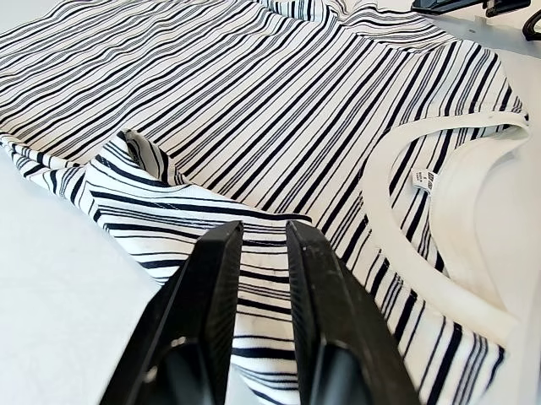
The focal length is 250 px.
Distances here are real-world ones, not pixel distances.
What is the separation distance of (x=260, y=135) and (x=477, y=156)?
16.0 centimetres

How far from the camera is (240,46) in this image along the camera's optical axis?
0.270 meters

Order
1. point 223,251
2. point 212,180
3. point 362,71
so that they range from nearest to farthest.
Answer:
point 223,251 < point 212,180 < point 362,71

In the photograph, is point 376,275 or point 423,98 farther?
point 423,98

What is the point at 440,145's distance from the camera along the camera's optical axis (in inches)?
7.61

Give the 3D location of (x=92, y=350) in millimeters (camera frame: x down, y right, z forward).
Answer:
(64, -86, 122)

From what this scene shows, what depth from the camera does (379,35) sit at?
0.280m

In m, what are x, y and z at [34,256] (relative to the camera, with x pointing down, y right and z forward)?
(0.023, -0.135, 0.144)

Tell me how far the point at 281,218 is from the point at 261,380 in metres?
0.077

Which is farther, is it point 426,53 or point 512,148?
point 426,53

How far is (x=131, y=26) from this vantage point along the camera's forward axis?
284 mm

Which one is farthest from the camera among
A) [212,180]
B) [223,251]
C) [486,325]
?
[212,180]

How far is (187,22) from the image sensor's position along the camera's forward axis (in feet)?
0.969

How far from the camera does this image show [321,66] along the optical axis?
25.4 cm

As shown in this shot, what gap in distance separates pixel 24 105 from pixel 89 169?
0.137 metres

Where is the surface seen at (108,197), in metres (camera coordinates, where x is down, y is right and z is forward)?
(-0.011, -0.091, 0.142)

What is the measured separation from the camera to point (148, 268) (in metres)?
0.136

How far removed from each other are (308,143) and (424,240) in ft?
0.347

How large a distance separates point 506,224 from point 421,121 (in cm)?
9.8

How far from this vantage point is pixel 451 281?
136 mm

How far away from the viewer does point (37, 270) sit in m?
0.141

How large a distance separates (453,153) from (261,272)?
169 mm

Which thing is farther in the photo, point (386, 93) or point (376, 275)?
point (386, 93)
